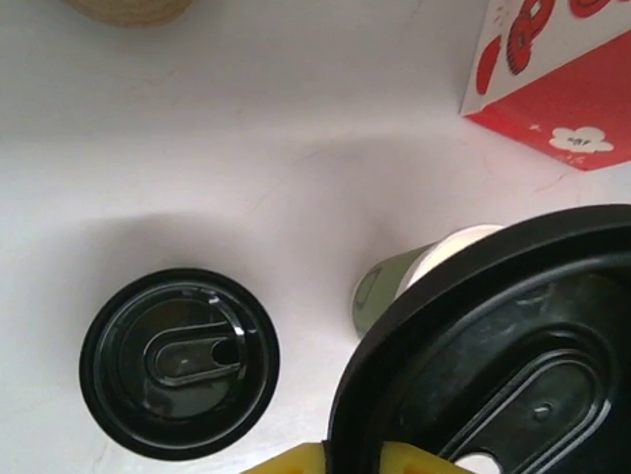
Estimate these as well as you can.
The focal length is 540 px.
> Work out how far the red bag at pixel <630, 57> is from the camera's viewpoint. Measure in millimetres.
about 239 mm
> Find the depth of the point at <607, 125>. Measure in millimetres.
about 291 mm
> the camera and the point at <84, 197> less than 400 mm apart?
yes
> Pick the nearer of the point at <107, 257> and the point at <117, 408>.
the point at <117, 408>
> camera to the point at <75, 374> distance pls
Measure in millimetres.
about 288 mm
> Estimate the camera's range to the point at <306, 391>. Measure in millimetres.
about 318 mm
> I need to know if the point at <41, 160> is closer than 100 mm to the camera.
no
